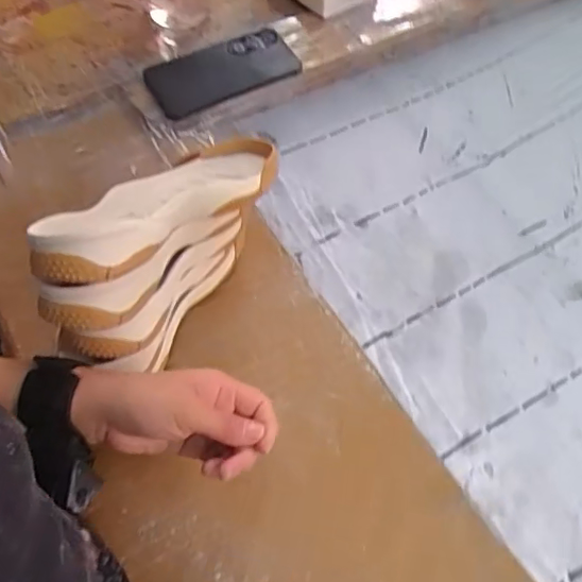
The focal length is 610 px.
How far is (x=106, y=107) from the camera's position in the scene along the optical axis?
67.9cm

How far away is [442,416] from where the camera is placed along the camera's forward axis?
0.541 metres

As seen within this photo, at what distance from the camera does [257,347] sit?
533 millimetres

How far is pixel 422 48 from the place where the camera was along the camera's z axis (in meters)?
0.804

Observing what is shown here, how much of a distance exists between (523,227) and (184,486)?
0.446 metres

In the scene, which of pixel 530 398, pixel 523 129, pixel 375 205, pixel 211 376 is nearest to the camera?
pixel 211 376

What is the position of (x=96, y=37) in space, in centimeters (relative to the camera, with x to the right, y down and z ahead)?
(-23.4, -30.4, 72.9)

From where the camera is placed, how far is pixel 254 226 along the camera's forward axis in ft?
1.929

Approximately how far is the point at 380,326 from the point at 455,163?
0.799 feet

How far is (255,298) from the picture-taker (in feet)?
1.830

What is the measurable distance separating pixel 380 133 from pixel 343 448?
41.6 cm

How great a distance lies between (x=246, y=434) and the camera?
398 millimetres

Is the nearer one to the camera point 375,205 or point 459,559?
point 459,559

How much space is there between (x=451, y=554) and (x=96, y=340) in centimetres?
29.7

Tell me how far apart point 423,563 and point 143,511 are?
0.210 meters

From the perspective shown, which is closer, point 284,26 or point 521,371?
point 521,371

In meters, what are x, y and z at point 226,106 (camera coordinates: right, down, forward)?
(-0.071, -0.205, 0.676)

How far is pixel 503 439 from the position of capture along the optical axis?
1.741ft

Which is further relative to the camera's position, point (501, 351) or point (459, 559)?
point (501, 351)

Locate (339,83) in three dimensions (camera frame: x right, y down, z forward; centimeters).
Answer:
(6.2, -26.5, 77.6)

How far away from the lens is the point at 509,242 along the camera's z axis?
2.146 ft

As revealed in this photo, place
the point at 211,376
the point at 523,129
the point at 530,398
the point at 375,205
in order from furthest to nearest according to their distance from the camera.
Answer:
the point at 523,129 > the point at 375,205 > the point at 530,398 > the point at 211,376

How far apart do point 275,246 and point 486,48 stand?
1.502ft
